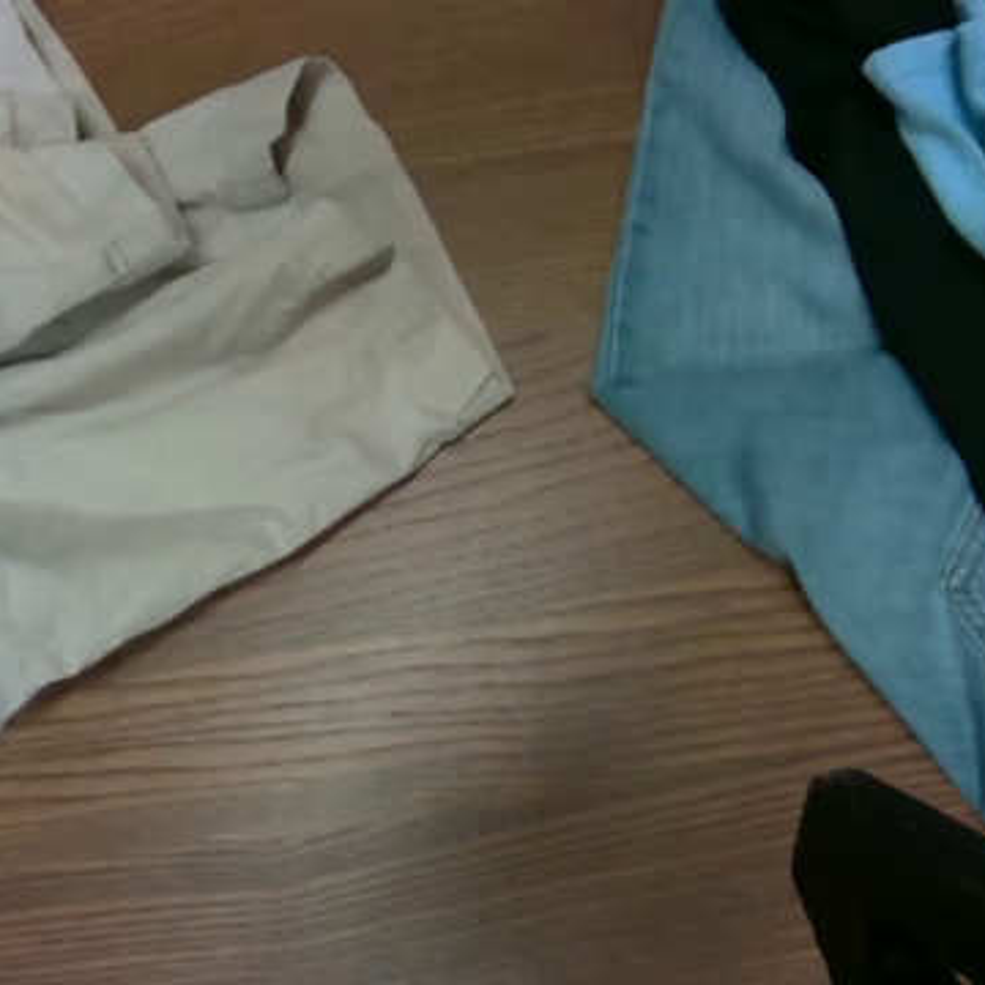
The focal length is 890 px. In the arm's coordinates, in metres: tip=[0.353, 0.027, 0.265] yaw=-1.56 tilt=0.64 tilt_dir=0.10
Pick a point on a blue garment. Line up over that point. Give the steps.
Blue garment: at (753, 384)
Where the gripper would land: (427, 716)
Error right in the image ≈ 0.135 m
Error up in the image ≈ 0.137 m
Image right, in the arm's axes = (cos(yaw), sin(yaw)) = (cos(-1.56), sin(-1.56)) = (0.011, -1.000)
Image up, in the arm's axes = (-sin(yaw), cos(yaw)) = (1.000, 0.011)
Move = error right · image right + error up · image up = 0.135 · (0.011, -1.000) + 0.137 · (1.000, 0.011) = (0.138, -0.133) m
New position = tip + move = (0.353, 0.027) + (0.138, -0.133) = (0.491, -0.106) m
Distance to move = √(0.138² + (-0.133)²) = 0.192 m
Already lined up (within 0.02 m)? 0.192 ≥ 0.02, so no
